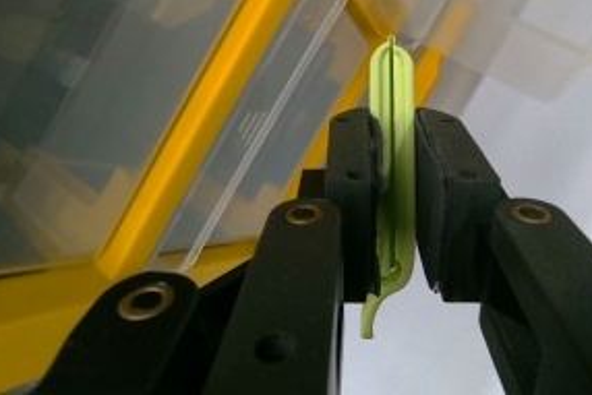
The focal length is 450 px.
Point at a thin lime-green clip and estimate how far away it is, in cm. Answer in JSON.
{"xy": [394, 224], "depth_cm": 9.8}
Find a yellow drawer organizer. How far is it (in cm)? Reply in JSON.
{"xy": [156, 29], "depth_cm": 12.7}
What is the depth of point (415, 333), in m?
0.314
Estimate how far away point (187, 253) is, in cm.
15.1
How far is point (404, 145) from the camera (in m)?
0.099
